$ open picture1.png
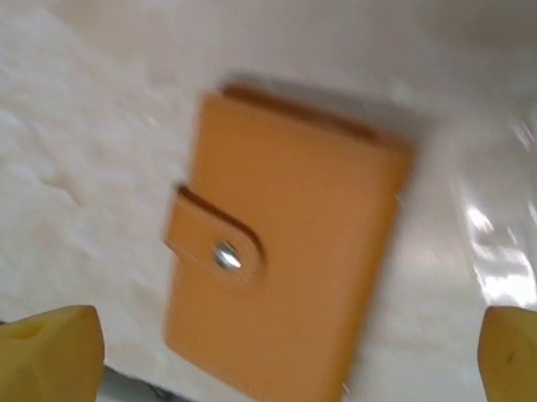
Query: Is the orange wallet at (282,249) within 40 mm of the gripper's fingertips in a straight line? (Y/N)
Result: N
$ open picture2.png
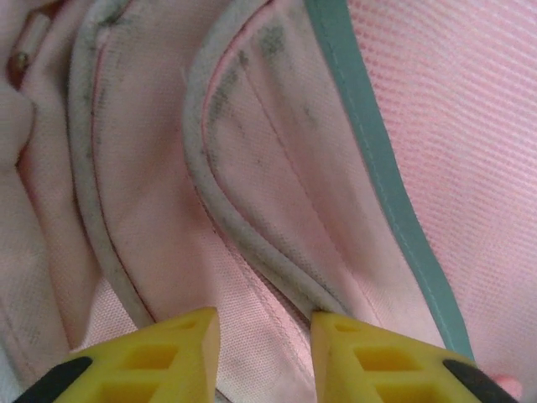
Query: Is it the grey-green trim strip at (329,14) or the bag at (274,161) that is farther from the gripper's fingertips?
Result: the grey-green trim strip
